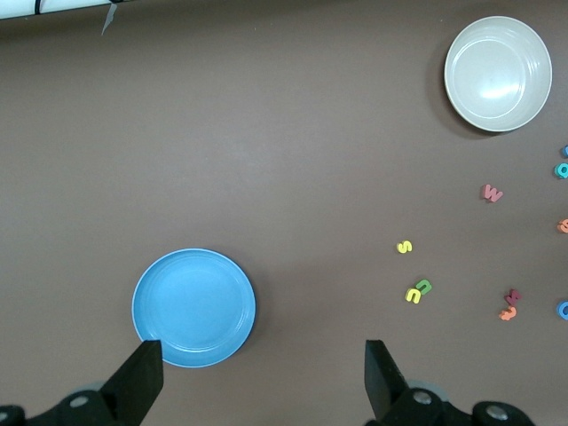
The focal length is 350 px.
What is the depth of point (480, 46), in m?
0.603
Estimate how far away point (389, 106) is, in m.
0.599
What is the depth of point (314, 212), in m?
0.595
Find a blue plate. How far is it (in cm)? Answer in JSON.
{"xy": [193, 303], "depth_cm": 57.9}
